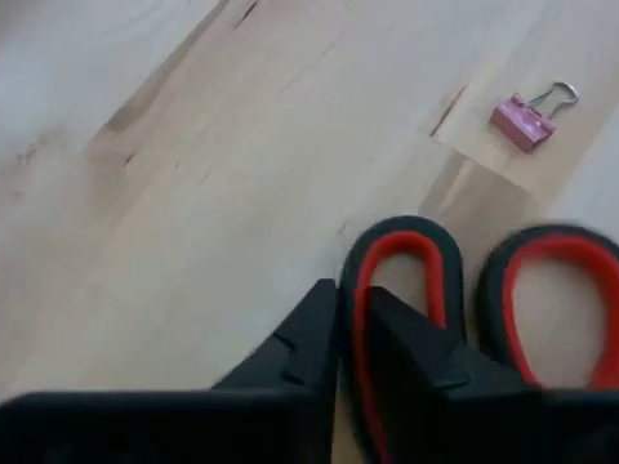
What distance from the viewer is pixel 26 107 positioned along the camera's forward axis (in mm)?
145

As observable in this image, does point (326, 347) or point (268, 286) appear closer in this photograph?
point (326, 347)

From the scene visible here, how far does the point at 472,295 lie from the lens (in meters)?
0.106

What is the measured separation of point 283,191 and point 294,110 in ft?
0.087

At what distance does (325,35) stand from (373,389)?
0.107 m

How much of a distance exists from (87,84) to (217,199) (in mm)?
66

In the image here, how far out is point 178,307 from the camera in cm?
11.7

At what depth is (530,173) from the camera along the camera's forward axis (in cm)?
11.2

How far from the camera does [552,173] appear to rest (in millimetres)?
111

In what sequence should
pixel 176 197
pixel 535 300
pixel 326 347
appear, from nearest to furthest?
pixel 326 347
pixel 535 300
pixel 176 197

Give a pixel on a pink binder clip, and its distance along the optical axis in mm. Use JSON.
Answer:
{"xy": [531, 115], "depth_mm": 115}

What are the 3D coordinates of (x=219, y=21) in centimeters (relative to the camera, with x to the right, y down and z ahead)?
(-3.0, -7.2, 14.2)

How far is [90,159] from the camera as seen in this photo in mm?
135

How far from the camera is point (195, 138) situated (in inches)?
5.15

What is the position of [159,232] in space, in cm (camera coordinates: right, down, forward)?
(-4.4, 0.0, 12.4)

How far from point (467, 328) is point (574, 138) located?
0.199 feet

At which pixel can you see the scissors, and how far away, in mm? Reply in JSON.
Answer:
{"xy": [485, 303], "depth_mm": 100}

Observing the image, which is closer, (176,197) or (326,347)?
(326,347)

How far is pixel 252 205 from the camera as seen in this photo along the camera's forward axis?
122 millimetres
